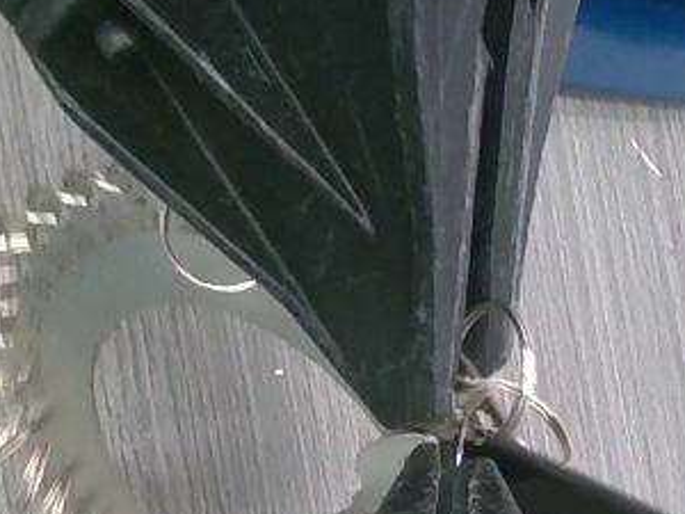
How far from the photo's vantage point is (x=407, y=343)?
132 millimetres

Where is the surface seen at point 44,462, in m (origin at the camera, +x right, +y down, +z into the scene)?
(-0.087, 0.061, 0.271)

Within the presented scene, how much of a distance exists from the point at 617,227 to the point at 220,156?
297 mm

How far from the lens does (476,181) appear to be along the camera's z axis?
0.133 meters

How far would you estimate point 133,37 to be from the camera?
128mm

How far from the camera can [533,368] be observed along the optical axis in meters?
0.341

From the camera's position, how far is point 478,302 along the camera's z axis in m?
0.140

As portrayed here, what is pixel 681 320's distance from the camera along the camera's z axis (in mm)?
405

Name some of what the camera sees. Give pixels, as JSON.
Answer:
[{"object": "jagged silvery keyring", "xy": [55, 412]}]

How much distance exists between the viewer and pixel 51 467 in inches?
10.72

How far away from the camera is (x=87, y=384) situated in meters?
0.281

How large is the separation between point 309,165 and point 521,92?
0.102 ft

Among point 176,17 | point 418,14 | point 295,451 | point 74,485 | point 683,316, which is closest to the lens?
point 418,14

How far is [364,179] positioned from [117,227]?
0.569 ft

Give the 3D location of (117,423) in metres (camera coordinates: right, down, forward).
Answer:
(-0.069, 0.052, 0.284)

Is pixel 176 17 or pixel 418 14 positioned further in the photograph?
pixel 176 17

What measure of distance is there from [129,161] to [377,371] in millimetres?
47

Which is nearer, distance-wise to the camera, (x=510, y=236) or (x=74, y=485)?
(x=510, y=236)
